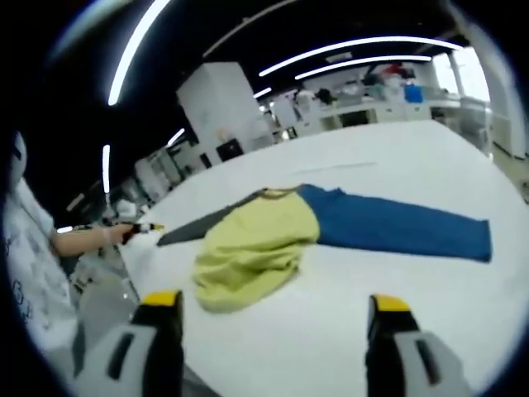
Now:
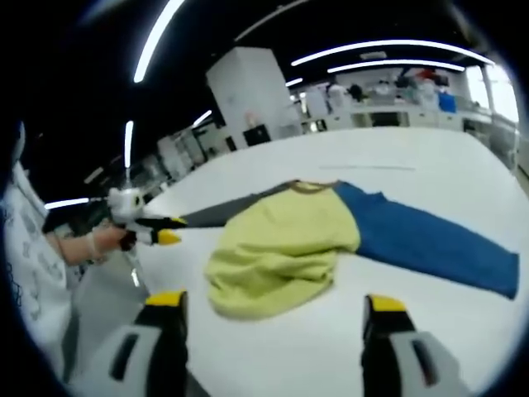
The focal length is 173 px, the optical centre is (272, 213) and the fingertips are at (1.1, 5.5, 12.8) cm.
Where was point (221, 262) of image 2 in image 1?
[203, 265]
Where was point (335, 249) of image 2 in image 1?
[299, 242]
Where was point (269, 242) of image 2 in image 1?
[242, 243]
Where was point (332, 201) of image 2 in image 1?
[295, 202]
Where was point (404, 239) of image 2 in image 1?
[362, 225]
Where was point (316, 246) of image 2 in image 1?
[281, 242]
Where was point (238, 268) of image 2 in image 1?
[217, 267]
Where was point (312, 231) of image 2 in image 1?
[277, 230]
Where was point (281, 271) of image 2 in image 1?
[253, 265]
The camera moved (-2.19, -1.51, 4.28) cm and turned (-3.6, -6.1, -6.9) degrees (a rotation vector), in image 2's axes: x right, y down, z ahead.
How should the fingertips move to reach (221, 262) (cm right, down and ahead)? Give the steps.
In image 1: (203, 265)
Lens distortion: too large to triangulate
Depth by eye ≈ 24.7 cm
Right of the camera ≈ -7.9 cm
Down from the camera ≈ 7.4 cm
From the fingertips = (right, down, depth) - fingertips = (-7.9, 7.4, 24.7) - (1.1, 5.5, 12.8) = (-9.0, 1.9, 11.9) cm
Between the fingers? no
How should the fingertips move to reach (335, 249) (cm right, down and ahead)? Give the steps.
In image 1: (299, 242)
Lens distortion: too large to triangulate
Depth by eye ≈ 23.6 cm
Right of the camera ≈ 9.1 cm
Down from the camera ≈ 5.2 cm
From the fingertips = (right, down, depth) - fingertips = (9.1, 5.2, 23.6) - (1.1, 5.5, 12.8) = (8.0, -0.3, 10.8) cm
Between the fingers? no
